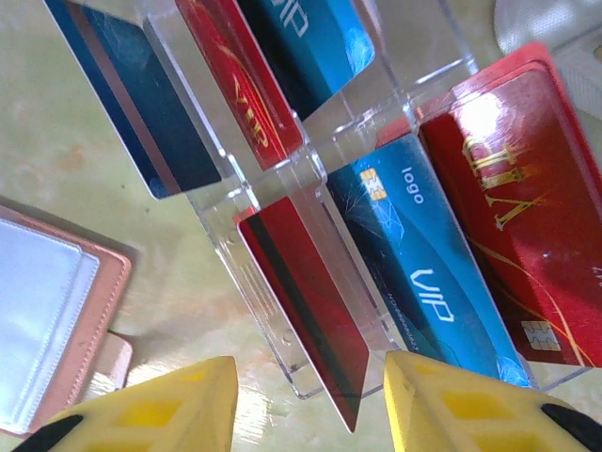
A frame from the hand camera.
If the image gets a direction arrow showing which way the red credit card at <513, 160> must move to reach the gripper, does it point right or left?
left

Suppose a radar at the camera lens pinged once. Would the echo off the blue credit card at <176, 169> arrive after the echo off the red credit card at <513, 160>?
yes

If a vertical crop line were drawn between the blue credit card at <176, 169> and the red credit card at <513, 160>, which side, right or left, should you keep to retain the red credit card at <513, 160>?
right

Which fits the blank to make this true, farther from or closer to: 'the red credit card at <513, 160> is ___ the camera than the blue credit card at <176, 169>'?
closer to

